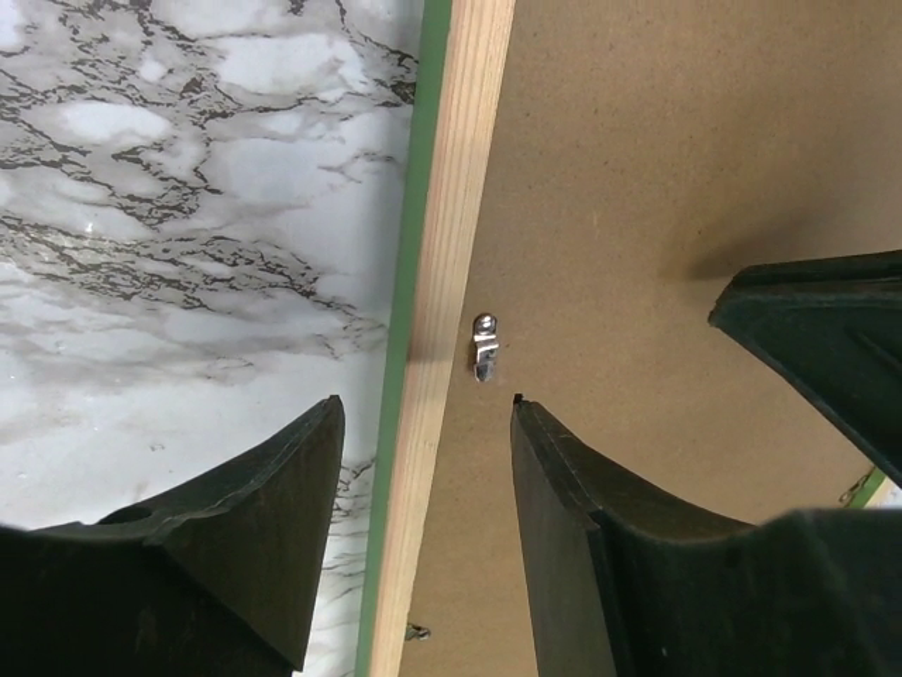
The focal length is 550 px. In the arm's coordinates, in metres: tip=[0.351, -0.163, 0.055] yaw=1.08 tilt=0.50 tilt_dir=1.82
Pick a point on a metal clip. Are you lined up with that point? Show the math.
Metal clip: at (486, 344)
Where the gripper would land: (408, 376)
Offset right in the picture ≈ 0.029 m
Offset up in the picture ≈ 0.002 m
Picture right, in the arm's axes = (cos(yaw), sin(yaw)) = (cos(1.08), sin(1.08)) = (0.471, 0.882)
Picture up, in the arm's axes = (-sin(yaw), cos(yaw)) = (-0.882, 0.471)
Move = offset right × picture right + offset up × picture up = 0.029 × (0.471, 0.882) + 0.002 × (-0.882, 0.471) = (0.012, 0.027) m
New position = tip + move = (0.351, -0.163) + (0.012, 0.027) = (0.363, -0.136) m
Distance to move = √(0.012² + 0.027²) = 0.030 m
Lined up (within 0.02 m)? 0.030 ≥ 0.02, so no
